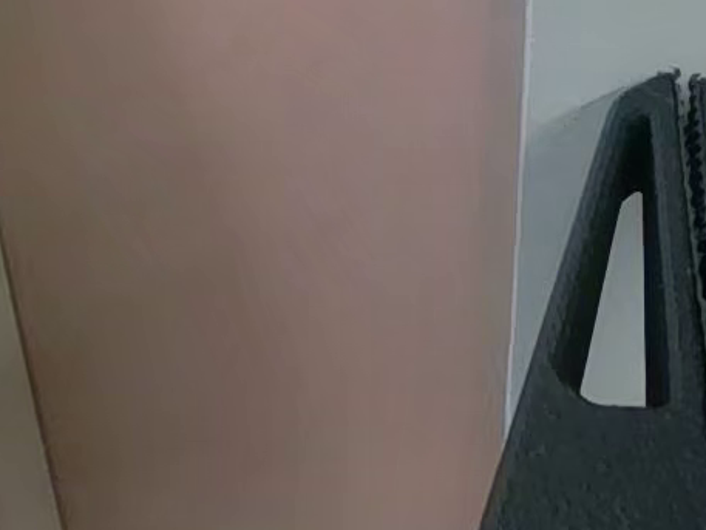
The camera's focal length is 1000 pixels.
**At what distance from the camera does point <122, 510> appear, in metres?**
0.553 m.

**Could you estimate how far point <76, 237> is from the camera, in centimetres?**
48.4 cm.

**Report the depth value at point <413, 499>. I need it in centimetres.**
38.8 cm or so.

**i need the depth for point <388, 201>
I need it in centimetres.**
Looks like 33.8 cm.

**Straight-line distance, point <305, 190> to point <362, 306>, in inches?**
1.8 in

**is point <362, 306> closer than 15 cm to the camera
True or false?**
False

